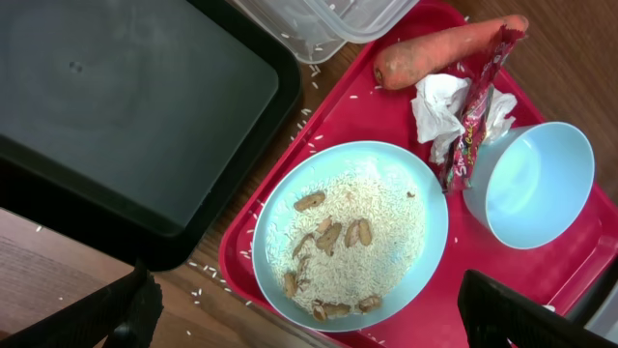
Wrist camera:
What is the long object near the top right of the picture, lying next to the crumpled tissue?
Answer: It is a carrot.
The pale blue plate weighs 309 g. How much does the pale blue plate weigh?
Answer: The pale blue plate weighs 309 g.
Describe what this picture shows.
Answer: A gripper's view looks down on a wooden surface with a dark tray beside a red tray that holds a pale blue plate of grains, a cup, a carrot, a wrapper and crumpled tissue.
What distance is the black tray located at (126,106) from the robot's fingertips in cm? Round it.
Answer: 21
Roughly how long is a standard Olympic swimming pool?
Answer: 50 metres
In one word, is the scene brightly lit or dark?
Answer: Bright
